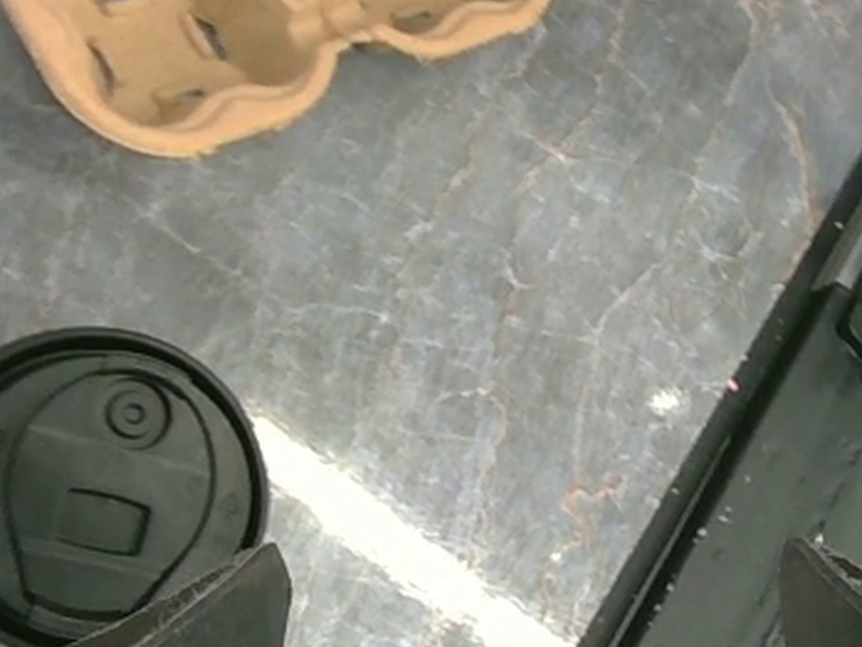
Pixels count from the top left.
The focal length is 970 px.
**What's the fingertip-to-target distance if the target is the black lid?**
0.146 meters

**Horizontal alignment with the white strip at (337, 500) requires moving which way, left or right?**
left

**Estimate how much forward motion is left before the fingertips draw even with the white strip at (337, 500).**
0.145 meters

